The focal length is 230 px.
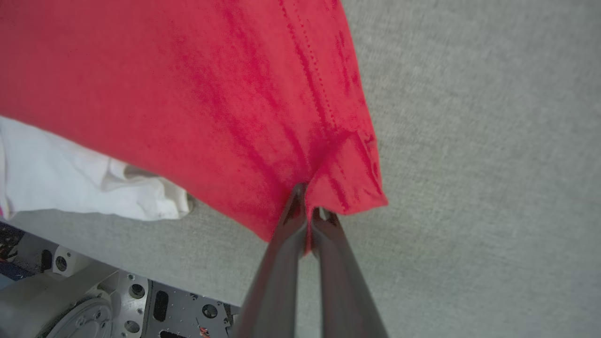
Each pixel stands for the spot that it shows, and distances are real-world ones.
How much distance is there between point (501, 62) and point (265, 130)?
0.353ft

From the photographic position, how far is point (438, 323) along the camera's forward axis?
0.13 m

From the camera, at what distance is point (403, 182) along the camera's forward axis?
0.11 metres

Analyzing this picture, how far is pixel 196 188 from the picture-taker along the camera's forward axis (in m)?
0.11

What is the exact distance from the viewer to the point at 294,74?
3.59 inches

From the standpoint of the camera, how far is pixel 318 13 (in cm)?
8.7

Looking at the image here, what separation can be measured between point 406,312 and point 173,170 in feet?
0.49

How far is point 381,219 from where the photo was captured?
0.12 metres

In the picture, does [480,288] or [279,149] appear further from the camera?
[480,288]

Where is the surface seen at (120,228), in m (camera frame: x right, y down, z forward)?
(-0.107, 0.036, 0.136)

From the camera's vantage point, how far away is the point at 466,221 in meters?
0.11

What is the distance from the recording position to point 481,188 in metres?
0.11

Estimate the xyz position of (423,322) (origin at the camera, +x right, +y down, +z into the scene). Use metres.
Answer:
(0.074, 0.092, 0.134)

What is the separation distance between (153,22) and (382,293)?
17.4cm

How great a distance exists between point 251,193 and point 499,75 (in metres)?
0.12

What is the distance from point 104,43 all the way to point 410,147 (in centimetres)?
14.2

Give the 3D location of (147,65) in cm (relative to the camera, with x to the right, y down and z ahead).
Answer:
(-6.4, -4.3, 9.6)

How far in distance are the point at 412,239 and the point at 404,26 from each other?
0.333ft

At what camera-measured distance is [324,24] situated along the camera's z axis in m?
0.09

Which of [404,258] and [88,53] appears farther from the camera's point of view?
[404,258]

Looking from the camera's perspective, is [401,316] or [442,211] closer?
[442,211]
